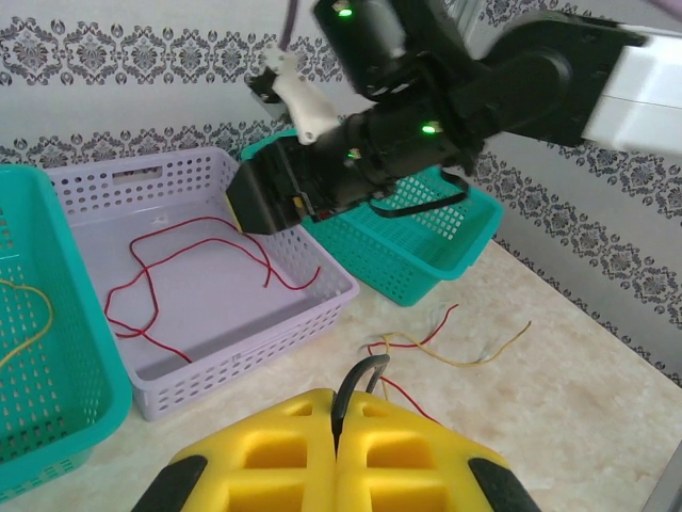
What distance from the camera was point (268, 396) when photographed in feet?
1.451

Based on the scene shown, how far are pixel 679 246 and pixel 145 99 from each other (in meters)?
0.804

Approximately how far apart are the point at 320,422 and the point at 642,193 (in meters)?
0.764

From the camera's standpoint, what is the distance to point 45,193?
433mm

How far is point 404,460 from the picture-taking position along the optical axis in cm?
7.5

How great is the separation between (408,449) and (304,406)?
2.2 centimetres

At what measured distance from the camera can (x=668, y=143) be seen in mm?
212

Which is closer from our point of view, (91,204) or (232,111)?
(91,204)

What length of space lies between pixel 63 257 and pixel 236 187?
190mm

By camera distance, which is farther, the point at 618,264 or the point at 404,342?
the point at 618,264

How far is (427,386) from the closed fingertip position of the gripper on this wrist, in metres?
0.438

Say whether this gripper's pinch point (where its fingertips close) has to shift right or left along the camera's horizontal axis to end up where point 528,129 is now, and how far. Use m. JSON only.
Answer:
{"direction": "right", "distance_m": 0.106}

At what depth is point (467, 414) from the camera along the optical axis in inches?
19.11

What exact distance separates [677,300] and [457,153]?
62.0 cm

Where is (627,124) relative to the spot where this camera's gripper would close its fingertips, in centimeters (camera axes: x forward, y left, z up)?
(11.5, -14.7, 10.2)

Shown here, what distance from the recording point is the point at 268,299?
540 mm

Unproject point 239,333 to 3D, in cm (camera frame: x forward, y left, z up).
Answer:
(49.1, 11.1, -8.6)

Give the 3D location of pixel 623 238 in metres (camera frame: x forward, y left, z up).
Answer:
(0.685, -0.479, 0.035)

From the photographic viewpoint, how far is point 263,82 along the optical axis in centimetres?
32.1

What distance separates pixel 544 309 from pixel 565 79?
542 mm

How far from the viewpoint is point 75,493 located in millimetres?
337

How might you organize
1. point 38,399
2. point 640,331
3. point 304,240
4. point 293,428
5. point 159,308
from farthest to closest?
point 640,331
point 304,240
point 159,308
point 38,399
point 293,428

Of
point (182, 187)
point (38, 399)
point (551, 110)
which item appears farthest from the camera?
point (182, 187)

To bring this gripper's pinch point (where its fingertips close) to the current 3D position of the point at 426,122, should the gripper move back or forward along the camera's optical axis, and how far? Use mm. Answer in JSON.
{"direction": "forward", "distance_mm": 156}

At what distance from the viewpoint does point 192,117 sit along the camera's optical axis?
0.612 meters

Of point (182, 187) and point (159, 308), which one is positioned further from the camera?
point (182, 187)

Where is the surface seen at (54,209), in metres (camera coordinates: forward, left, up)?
(0.420, 0.283, 0.051)
